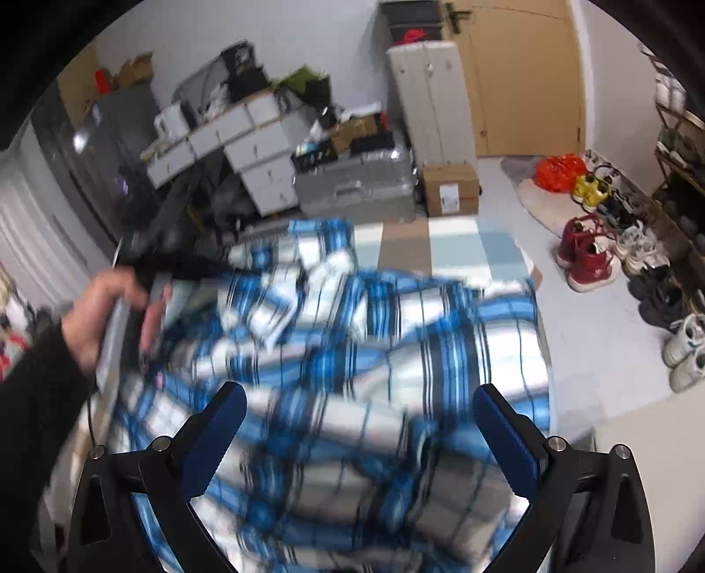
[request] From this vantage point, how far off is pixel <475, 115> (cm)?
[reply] Approximately 112.6 cm
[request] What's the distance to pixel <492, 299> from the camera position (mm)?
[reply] Approximately 186 mm
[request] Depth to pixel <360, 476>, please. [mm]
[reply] Approximately 147 mm
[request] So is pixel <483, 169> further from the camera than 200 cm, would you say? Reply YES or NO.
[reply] NO
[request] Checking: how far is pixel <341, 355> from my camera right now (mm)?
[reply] Approximately 195 mm
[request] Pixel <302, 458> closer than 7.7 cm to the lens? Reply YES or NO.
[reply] NO
